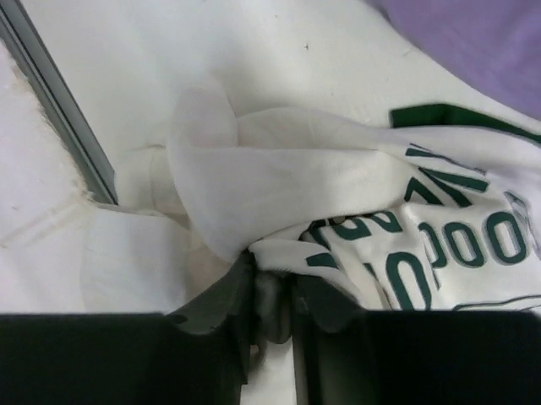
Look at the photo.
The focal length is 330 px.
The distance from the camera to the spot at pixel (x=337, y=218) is 16.8 centimetres.
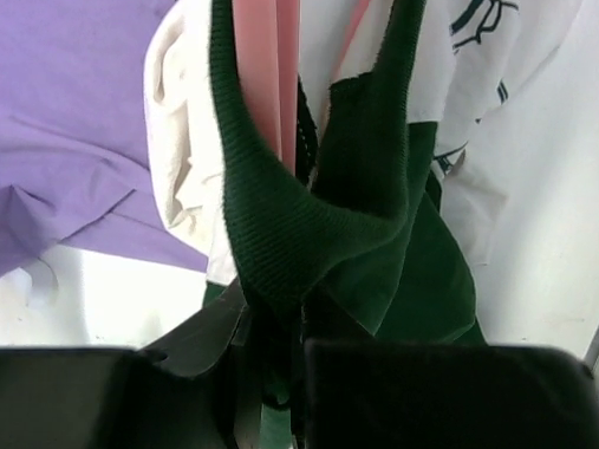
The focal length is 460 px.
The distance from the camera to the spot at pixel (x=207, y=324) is 9.1 centimetres.
